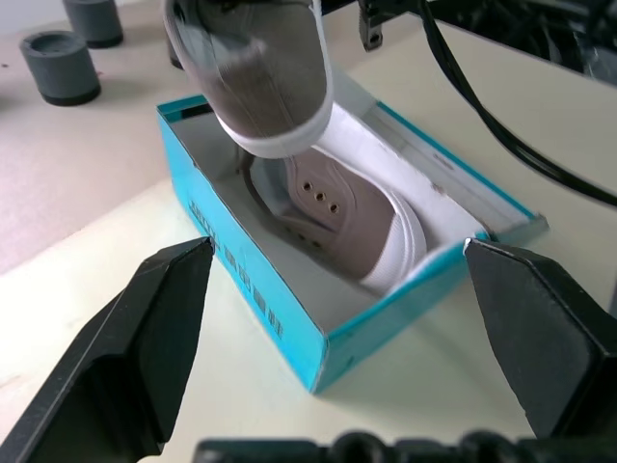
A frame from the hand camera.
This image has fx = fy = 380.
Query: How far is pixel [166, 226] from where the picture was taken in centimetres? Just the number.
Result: 28.4
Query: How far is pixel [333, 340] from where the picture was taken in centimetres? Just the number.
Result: 17.1
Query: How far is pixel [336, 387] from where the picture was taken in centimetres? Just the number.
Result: 22.0
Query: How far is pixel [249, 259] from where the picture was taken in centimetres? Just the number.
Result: 21.3
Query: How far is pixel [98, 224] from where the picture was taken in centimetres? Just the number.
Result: 28.5
